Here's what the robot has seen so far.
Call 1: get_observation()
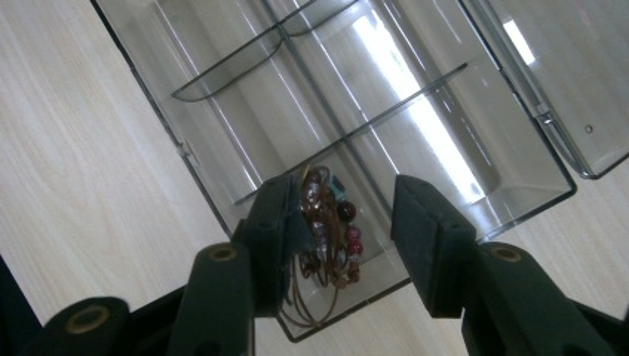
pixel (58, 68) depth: 0.18 m
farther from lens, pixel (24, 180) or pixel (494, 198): Pixel (24, 180)
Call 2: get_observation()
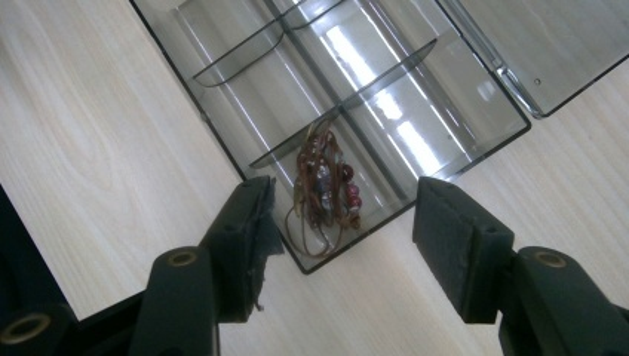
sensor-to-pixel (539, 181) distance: 0.19 m
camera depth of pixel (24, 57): 0.22 m
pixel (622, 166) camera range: 0.18 m
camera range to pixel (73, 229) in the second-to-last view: 0.19 m
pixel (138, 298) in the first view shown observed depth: 0.19 m
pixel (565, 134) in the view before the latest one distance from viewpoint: 0.16 m
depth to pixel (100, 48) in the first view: 0.18 m
